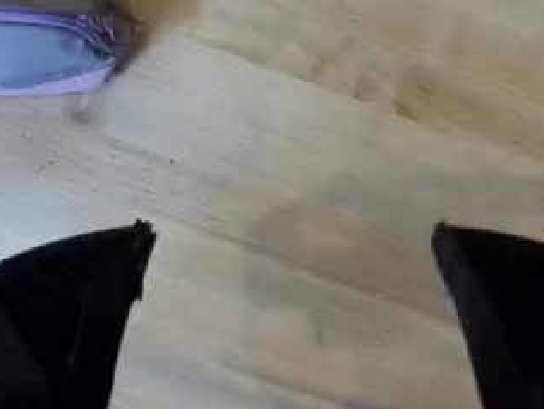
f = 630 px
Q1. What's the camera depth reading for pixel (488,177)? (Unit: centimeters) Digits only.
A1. 48.1

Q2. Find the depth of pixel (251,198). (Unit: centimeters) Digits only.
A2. 48.7

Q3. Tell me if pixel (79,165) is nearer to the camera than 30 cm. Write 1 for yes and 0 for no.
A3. 0

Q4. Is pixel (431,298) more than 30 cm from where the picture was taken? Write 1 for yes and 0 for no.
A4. 1

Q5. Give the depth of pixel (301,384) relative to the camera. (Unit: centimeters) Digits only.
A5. 48.8

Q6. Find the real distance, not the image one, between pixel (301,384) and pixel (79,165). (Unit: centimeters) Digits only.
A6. 24.1

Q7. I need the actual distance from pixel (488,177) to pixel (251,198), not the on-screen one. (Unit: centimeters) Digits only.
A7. 18.4

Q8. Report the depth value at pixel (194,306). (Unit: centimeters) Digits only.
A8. 49.0

